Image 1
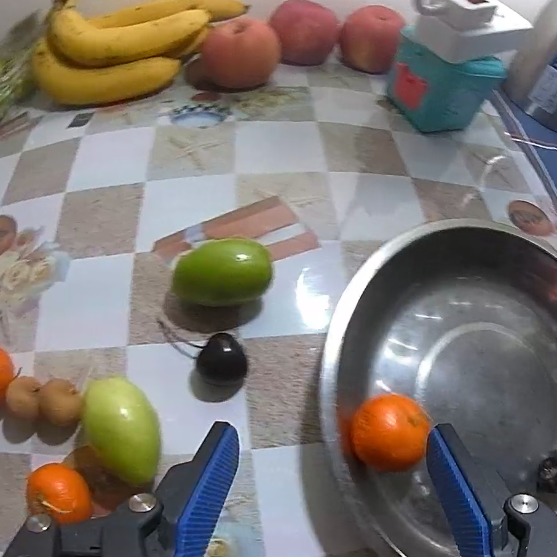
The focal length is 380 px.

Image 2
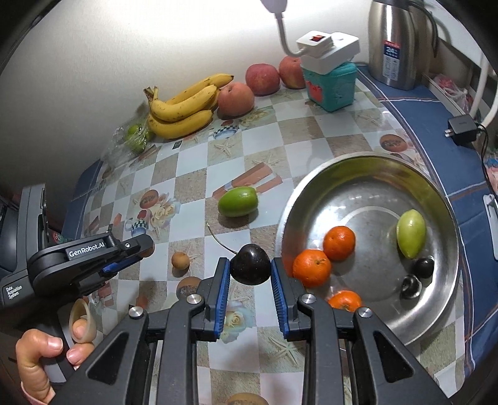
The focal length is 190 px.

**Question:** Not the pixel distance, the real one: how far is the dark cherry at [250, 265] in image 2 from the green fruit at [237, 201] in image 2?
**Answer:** approximately 12.7 centimeters

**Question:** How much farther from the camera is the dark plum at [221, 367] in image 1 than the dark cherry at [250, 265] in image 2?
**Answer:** 7.0 centimeters

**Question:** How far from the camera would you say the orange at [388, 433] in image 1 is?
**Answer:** approximately 16.7 centimeters

